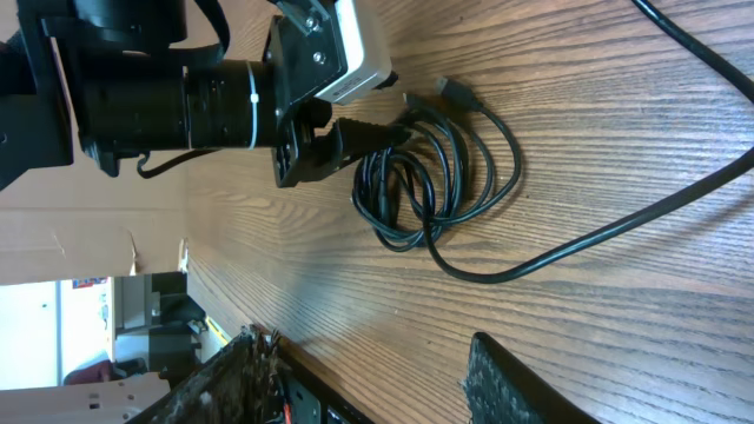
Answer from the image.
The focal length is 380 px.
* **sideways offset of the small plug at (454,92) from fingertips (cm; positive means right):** 5.9
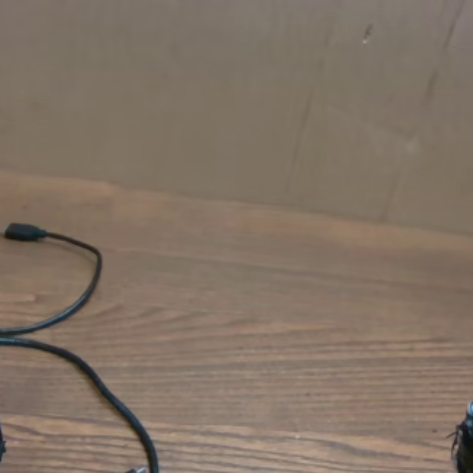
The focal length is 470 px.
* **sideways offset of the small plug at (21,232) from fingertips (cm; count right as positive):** -20.6
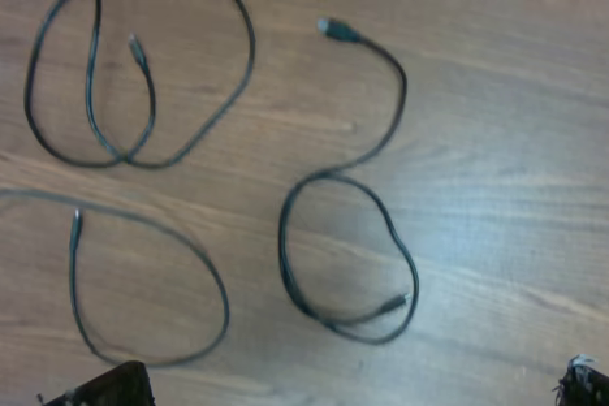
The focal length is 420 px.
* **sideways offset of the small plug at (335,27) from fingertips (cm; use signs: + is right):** -2.5
